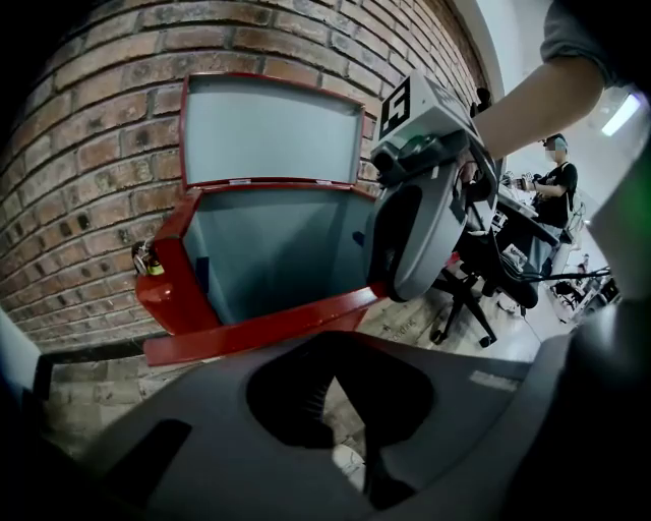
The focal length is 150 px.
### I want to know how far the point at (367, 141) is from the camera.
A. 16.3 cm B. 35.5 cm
B.

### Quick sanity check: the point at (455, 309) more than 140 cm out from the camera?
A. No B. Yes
A.

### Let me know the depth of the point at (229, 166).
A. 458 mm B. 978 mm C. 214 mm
C.

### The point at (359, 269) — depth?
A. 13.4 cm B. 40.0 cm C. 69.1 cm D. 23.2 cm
B.

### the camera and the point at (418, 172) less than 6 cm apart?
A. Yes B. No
B.

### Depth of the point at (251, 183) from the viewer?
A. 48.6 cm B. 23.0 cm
B.

